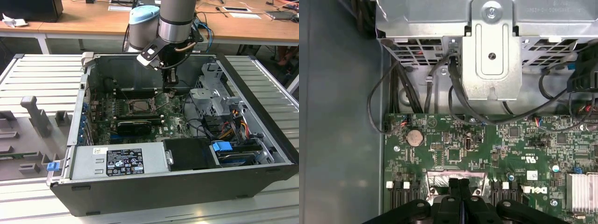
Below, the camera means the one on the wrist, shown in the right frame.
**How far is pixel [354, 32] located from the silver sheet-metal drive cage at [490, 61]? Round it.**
12 centimeters

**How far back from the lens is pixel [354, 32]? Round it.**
16 centimeters

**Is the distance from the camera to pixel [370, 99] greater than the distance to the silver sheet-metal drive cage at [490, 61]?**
Yes

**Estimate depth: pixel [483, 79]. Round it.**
15 centimeters

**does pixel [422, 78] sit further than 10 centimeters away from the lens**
Yes

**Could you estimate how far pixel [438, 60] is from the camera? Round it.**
22 centimeters

